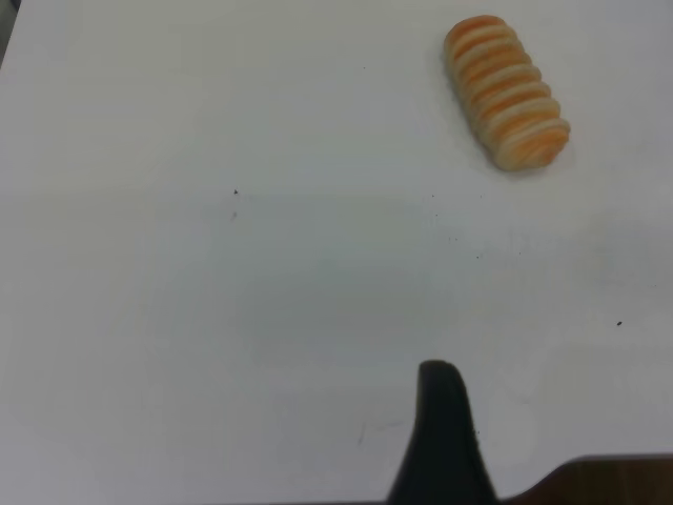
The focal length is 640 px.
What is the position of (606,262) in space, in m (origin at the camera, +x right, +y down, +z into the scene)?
(0.195, 0.002, 0.482)

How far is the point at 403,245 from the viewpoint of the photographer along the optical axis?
48.7 centimetres

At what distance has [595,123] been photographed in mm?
542

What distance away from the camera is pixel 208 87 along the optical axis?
1.817ft

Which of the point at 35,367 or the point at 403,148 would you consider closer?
the point at 35,367

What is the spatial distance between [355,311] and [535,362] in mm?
128

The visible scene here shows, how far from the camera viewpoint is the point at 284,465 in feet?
1.348

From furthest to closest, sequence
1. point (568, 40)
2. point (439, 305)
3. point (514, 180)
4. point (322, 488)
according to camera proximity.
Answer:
point (568, 40)
point (514, 180)
point (439, 305)
point (322, 488)

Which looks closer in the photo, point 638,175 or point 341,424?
point 341,424

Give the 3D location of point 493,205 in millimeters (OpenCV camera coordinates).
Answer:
(117, -43, 504)

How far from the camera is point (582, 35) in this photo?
587 millimetres

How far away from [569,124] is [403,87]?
0.466 feet

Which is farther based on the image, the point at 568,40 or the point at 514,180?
the point at 568,40

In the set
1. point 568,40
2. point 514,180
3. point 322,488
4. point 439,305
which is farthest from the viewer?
point 568,40

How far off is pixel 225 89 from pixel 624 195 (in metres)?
0.337

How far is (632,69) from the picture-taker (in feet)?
1.866

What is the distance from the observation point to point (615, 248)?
0.488 meters

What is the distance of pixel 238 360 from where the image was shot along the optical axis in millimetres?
443

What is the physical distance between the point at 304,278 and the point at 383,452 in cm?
13.6

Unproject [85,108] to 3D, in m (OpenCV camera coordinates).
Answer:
(-0.215, -0.126, 0.541)

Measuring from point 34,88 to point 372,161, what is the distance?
29.4 cm

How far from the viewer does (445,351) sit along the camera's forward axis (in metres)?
0.447

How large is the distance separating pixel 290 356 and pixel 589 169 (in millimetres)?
282
